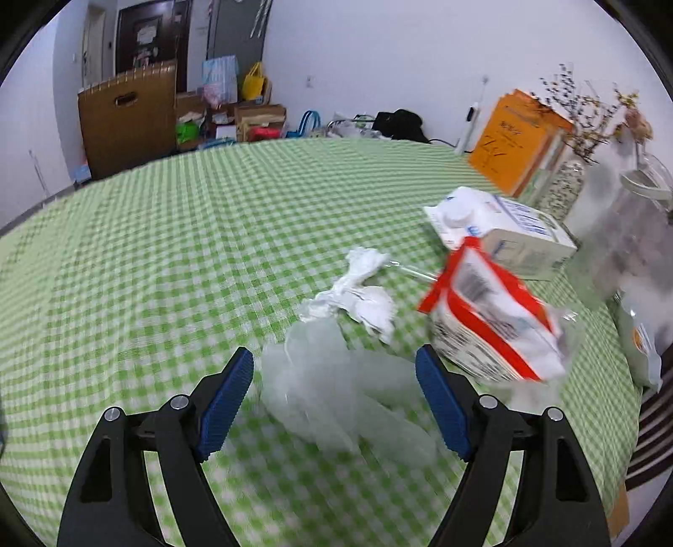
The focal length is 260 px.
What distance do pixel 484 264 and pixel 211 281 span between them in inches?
7.67

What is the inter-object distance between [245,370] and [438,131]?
0.907 metres

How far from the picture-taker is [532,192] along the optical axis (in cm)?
43.3

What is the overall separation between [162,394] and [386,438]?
0.475 ft

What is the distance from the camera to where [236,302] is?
0.597 ft

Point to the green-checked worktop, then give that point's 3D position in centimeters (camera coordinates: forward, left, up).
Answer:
[169,260], at (19.3, 14.3, 2.0)

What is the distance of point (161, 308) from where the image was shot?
0.538 ft

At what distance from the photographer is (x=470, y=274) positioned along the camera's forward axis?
0.141m

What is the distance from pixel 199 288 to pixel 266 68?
2573mm

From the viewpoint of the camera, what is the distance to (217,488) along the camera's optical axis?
0.329 feet

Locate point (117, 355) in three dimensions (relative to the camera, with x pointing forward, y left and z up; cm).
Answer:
(13.1, 15.5, -5.2)

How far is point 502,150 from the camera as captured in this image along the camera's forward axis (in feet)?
1.449

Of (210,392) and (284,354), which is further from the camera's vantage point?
(284,354)

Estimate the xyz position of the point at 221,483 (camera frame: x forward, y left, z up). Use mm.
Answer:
(103, 63, -113)

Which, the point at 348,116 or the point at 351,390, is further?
the point at 348,116

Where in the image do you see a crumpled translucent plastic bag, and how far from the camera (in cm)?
(333, 391), 15.0 cm

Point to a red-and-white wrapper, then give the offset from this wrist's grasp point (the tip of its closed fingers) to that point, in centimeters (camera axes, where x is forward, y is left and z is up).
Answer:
(487,319), offset (1.4, -10.0, 1.1)

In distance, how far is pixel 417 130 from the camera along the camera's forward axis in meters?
0.709

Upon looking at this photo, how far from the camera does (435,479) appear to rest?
12.2 centimetres
